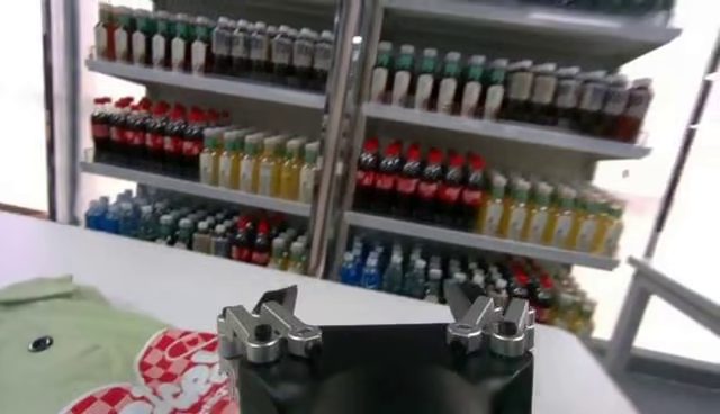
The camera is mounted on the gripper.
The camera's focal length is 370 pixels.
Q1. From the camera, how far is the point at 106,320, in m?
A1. It's 0.316 meters away.

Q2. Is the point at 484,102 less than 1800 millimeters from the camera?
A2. yes

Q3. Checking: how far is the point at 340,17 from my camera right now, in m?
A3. It's roughly 1.010 meters from the lens.

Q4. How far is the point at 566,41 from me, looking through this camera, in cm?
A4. Roughly 120.5 centimeters.

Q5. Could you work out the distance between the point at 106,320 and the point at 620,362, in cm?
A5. My estimate is 120.8 centimeters.

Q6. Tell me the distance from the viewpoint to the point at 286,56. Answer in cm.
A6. It's roughly 121.2 centimeters from the lens.

